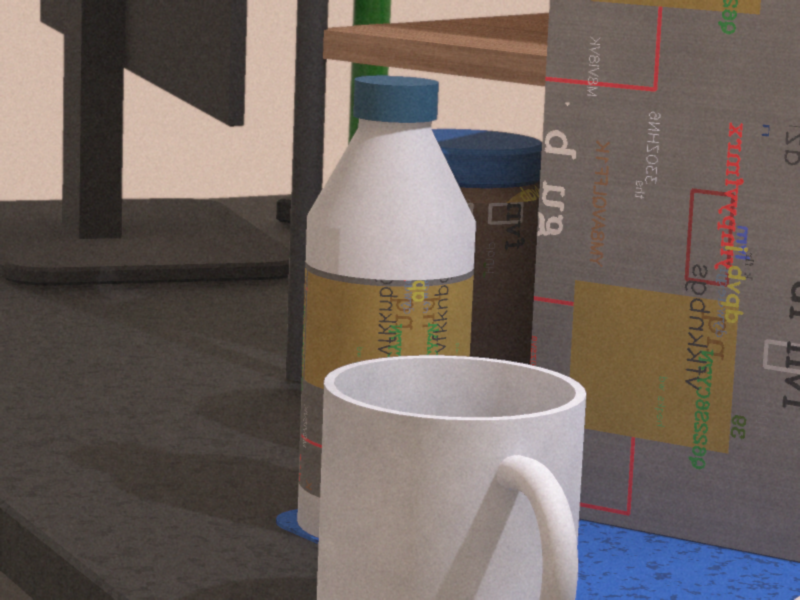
How far is the point at (x=415, y=184) from where the picture was taken? A rough figure will do. Use a full sentence.
Answer: The point at (x=415, y=184) appears at a camera distance of 80 cm.
Which sits further from the lens, the point at (x=423, y=565) or the point at (x=463, y=236)? Use a full sentence.
Answer: Of the point at (x=463, y=236) and the point at (x=423, y=565), the one with the larger depth is the point at (x=463, y=236).
The point at (x=7, y=207) is further than the point at (x=615, y=461) by how much? A rough figure will do. Use a full sentence.
Answer: Depth-wise, the point at (x=7, y=207) exceeds the point at (x=615, y=461) by 57 cm.
